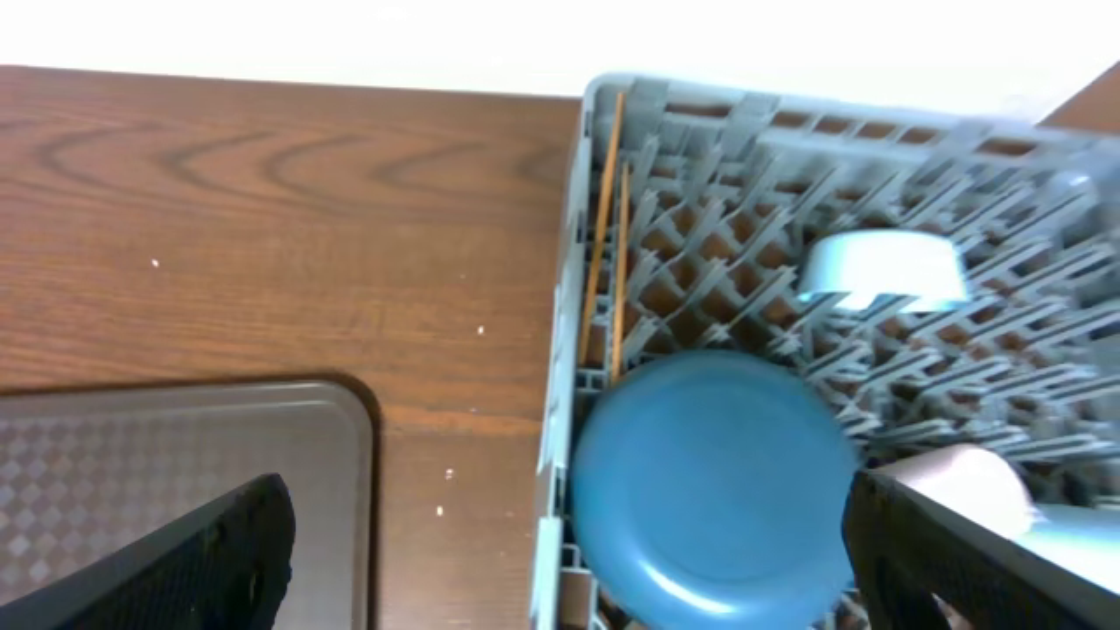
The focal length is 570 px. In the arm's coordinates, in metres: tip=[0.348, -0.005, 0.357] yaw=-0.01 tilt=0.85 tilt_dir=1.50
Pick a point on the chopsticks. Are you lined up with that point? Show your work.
Chopsticks: pixel (622, 249)
Where the gripper would land if lowered vertically: (524, 554)
Offset right in the picture ≈ 0.078 m
Offset up in the picture ≈ 0.246 m
Picture right, in the arm's axes = (cos(yaw), sin(yaw)) = (cos(-0.01), sin(-0.01)) = (1.000, -0.010)
Picture up, in the arm's axes = (-sin(yaw), cos(yaw)) = (0.010, 1.000)
Move = offset right × picture right + offset up × picture up = 0.078 × (1.000, -0.010) + 0.246 × (0.010, 1.000) = (0.080, 0.245) m
New position = tip + move = (0.348, -0.005) + (0.080, 0.245) = (0.428, 0.240) m
Distance to move = √(0.080² + 0.245²) = 0.258 m
Lined up (within 0.02 m)? 0.258 ≥ 0.02, so no
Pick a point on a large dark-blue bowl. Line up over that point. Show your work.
Large dark-blue bowl: pixel (709, 490)
Where the gripper would land if lowered vertically: (524, 554)
Offset right in the picture ≈ 0.113 m
Offset up in the picture ≈ 0.036 m
Picture right, in the arm's axes = (cos(yaw), sin(yaw)) = (cos(-0.01), sin(-0.01)) = (1.000, -0.010)
Picture up, in the arm's axes = (-sin(yaw), cos(yaw)) = (0.010, 1.000)
Move = offset right × picture right + offset up × picture up = 0.113 × (1.000, -0.010) + 0.036 × (0.010, 1.000) = (0.113, 0.035) m
New position = tip + move = (0.348, -0.005) + (0.113, 0.035) = (0.461, 0.030) m
Distance to move = √(0.113² + 0.035²) = 0.118 m
Lined up to begin with (within 0.02 m)? 0.118 ≥ 0.02, so no
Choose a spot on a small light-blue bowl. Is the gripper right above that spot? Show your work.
Small light-blue bowl: pixel (884, 268)
Where the gripper would land if lowered vertically: (524, 554)
Offset right in the picture ≈ 0.243 m
Offset up in the picture ≈ 0.182 m
Picture right, in the arm's axes = (cos(yaw), sin(yaw)) = (cos(-0.01), sin(-0.01)) = (1.000, -0.010)
Picture up, in the arm's axes = (-sin(yaw), cos(yaw)) = (0.010, 1.000)
Move = offset right × picture right + offset up × picture up = 0.243 × (1.000, -0.010) + 0.182 × (0.010, 1.000) = (0.245, 0.180) m
New position = tip + move = (0.348, -0.005) + (0.245, 0.180) = (0.593, 0.175) m
Distance to move = √(0.245² + 0.180²) = 0.304 m
Lined up (within 0.02 m)? 0.304 ≥ 0.02, so no
